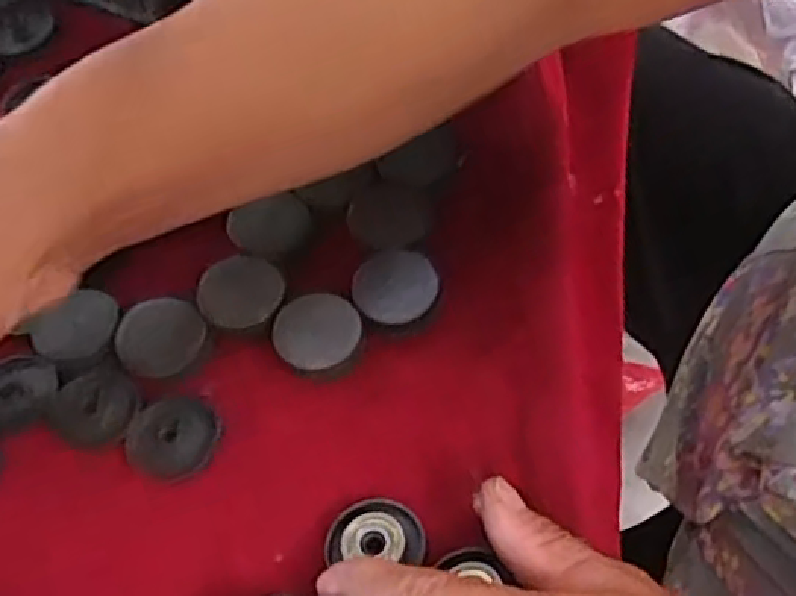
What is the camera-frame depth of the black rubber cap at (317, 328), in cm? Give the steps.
Edge pixels: (271, 332), (363, 332)
Real size across the line of sight ~ 3.5 cm
Size in pixels = 363 - 271 = 92 px
Focal length ~ 850 px
Depth = focal length * real size / size in pixels = 850 * 3.5 / 92 = 32.3 cm
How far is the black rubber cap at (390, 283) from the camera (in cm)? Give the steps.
Edge pixels: (351, 287), (440, 287)
Real size across the line of sight ~ 3.5 cm
Size in pixels = 440 - 351 = 89 px
Depth = focal length * real size / size in pixels = 850 * 3.5 / 89 = 33.4 cm
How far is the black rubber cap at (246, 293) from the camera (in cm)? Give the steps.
Edge pixels: (196, 292), (285, 292)
Real size across the line of sight ~ 3.5 cm
Size in pixels = 285 - 196 = 89 px
Depth = focal length * real size / size in pixels = 850 * 3.5 / 89 = 33.4 cm
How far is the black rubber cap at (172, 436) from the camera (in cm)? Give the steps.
Edge pixels: (125, 436), (221, 435)
Real size across the line of sight ~ 3.5 cm
Size in pixels = sqrt((221 - 125)**2 + (436 - 435)**2) = 96 px
Depth = focal length * real size / size in pixels = 850 * 3.5 / 96 = 31.0 cm
